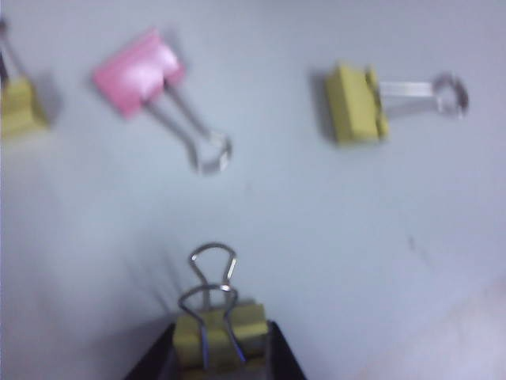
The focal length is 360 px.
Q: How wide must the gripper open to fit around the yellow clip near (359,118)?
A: 1.6 cm.
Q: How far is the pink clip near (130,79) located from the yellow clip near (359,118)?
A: 7.1 cm.
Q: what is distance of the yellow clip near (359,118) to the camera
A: 11.2 cm.
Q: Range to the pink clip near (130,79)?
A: 11.0 cm.
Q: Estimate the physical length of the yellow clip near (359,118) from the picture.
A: 2.5 cm.
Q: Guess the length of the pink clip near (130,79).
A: 2.5 cm.
